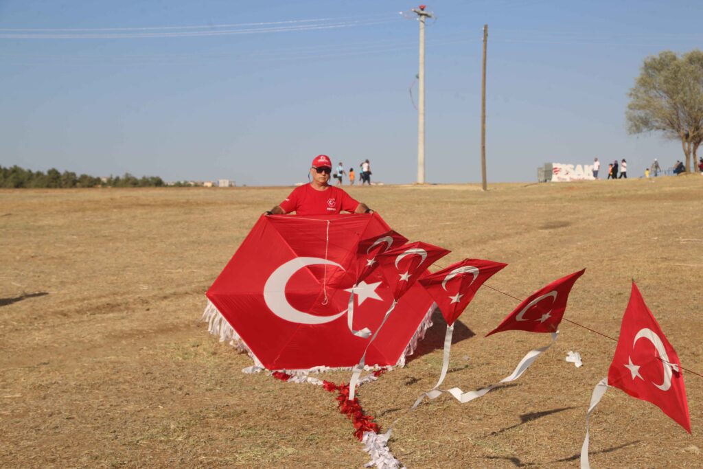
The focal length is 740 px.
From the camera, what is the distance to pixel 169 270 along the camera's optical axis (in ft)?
52.1

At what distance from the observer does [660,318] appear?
417 inches

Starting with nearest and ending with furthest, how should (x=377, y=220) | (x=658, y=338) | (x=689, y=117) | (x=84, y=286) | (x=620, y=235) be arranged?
(x=658, y=338) < (x=377, y=220) < (x=84, y=286) < (x=620, y=235) < (x=689, y=117)

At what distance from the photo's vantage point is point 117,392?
25.4ft

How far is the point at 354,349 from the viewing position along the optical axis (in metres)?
8.66

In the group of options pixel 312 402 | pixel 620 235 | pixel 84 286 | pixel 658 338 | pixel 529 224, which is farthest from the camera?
pixel 529 224

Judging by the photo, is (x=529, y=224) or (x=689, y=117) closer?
(x=529, y=224)

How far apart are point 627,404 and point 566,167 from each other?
6201 centimetres

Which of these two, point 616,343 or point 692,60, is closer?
point 616,343

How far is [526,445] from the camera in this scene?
6.29 m

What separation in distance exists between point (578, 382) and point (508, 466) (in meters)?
2.56

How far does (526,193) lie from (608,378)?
33.8 metres

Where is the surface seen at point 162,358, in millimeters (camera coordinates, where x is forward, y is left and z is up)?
(9109, 2321, -1516)

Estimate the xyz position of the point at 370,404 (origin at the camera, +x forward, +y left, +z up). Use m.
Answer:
(7.41, -0.19, -1.70)

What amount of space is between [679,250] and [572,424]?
11.1m

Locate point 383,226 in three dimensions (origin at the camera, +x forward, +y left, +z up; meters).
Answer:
(9.22, -0.40, 0.10)

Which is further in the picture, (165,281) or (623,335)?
(165,281)

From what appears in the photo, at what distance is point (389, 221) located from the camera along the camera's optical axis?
2469cm

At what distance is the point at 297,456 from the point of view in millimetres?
6059

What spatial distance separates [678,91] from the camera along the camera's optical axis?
68875 mm

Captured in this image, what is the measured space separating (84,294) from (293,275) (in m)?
6.01

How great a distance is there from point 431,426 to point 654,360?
2.31m

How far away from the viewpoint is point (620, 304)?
11.8 m
